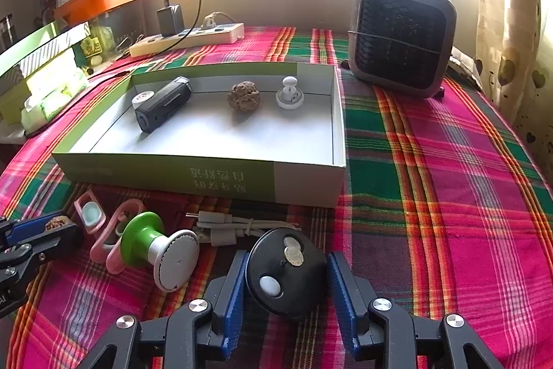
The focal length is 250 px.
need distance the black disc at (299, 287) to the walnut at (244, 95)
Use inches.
6.5
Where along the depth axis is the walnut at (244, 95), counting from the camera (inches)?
7.9
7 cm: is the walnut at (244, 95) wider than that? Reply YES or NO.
NO
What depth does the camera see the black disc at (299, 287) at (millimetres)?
103
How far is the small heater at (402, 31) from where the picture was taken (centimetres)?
19.7
